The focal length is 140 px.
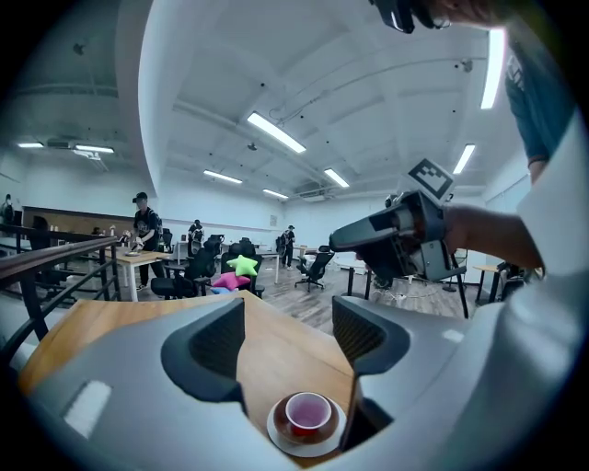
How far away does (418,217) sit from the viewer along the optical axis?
13.1 cm

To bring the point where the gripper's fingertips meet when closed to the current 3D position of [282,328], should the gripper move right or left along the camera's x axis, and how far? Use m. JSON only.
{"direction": "left", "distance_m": 0.042}

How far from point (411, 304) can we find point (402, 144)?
404.3 cm

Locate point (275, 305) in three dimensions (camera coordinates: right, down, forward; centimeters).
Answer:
(-26.7, 125.5, 220.5)

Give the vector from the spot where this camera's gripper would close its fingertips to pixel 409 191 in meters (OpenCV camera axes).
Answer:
(0.142, -0.106, 0.031)

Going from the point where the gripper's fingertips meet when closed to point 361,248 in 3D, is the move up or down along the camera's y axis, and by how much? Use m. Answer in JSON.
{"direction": "up", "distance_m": 0.031}

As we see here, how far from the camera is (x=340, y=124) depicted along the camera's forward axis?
8.761ft

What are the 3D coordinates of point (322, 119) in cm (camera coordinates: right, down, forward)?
(71.0, -258.4, 256.6)

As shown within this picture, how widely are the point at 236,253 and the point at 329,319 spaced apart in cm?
164.8

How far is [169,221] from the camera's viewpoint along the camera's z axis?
4.107m

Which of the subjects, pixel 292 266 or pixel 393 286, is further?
pixel 292 266

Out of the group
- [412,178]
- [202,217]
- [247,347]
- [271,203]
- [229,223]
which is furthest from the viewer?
[271,203]

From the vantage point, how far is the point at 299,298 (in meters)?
2.587

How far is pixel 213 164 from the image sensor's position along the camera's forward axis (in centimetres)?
391.9

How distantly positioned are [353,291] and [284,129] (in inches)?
169.28

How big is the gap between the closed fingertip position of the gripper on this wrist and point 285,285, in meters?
3.439

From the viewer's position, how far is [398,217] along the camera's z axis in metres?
0.147

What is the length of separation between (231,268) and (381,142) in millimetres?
4553

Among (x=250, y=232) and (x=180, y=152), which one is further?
(x=250, y=232)

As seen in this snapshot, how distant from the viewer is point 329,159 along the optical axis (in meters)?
4.114

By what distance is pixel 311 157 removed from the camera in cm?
409.2

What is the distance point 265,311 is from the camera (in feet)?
2.136

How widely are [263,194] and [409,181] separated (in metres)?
6.806

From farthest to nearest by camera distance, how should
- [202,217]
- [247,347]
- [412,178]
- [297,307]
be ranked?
[202,217] > [297,307] > [247,347] > [412,178]

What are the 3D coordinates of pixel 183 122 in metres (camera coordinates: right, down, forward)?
(-2.566, -2.639, 2.255)

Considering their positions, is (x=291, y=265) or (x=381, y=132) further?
(x=291, y=265)

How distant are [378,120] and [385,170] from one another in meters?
2.221
